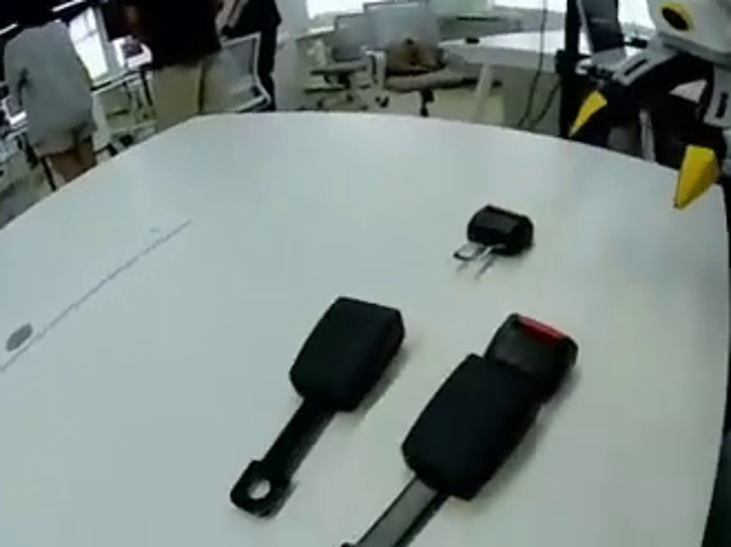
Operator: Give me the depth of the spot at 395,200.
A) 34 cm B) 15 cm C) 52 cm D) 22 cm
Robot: C
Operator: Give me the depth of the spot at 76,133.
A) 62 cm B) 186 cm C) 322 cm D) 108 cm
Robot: B
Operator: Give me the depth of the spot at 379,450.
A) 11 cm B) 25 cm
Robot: B
